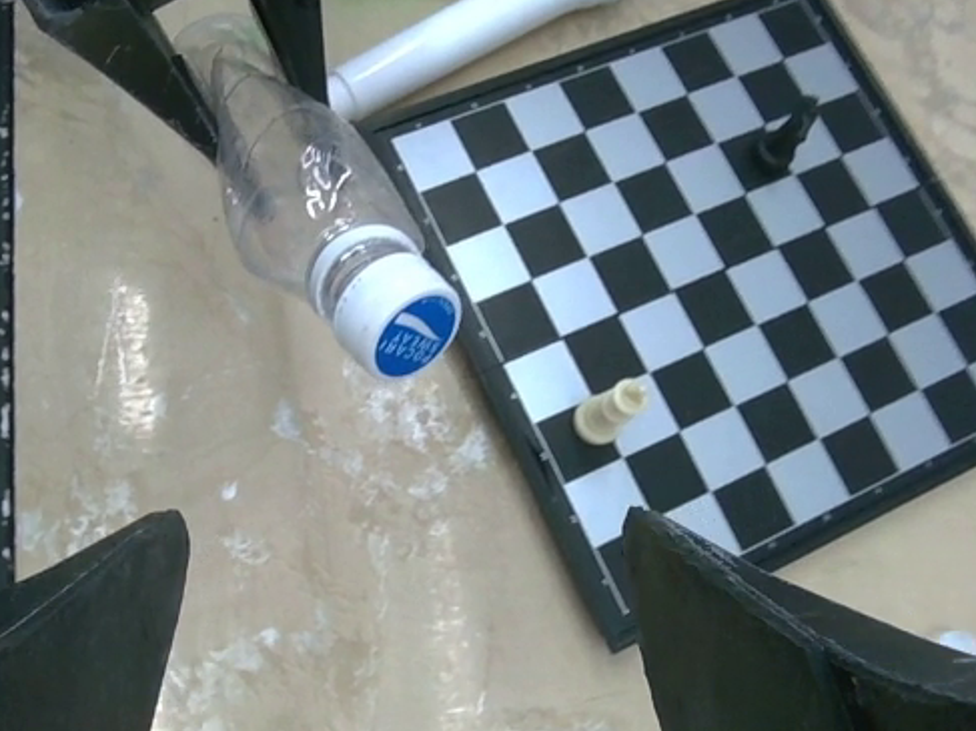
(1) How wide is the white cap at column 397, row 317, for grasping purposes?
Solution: approximately 2.8 cm
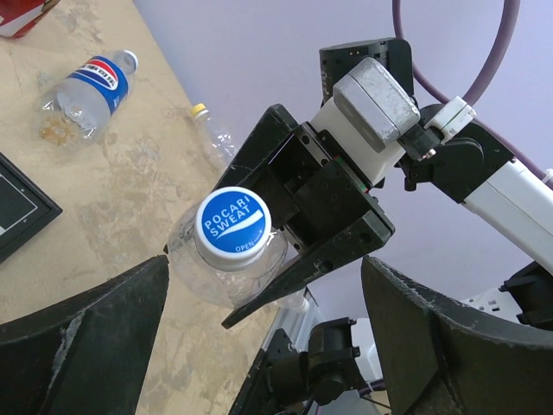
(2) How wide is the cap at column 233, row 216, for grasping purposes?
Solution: approximately 2.9 cm
